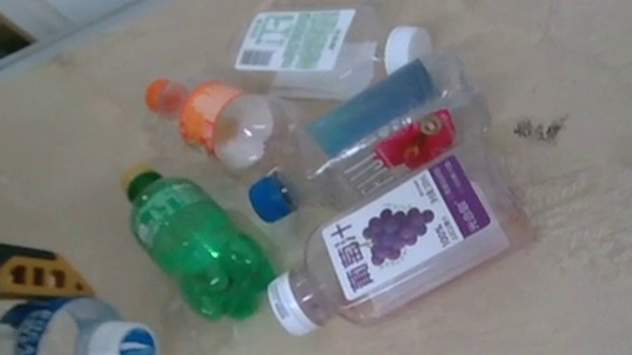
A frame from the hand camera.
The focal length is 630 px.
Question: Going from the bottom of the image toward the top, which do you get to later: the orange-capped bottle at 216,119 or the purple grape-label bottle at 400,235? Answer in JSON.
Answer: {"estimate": "the orange-capped bottle"}

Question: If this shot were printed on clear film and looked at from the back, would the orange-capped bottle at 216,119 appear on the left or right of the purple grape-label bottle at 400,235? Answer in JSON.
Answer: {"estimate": "right"}

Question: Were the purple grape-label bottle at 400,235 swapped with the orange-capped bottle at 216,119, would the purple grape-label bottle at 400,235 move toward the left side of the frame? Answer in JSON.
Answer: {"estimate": "yes"}

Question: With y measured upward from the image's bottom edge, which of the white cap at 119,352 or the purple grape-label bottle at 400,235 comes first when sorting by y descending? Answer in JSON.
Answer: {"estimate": "the purple grape-label bottle"}

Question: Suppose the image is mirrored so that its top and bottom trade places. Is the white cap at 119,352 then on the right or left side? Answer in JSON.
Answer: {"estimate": "left"}

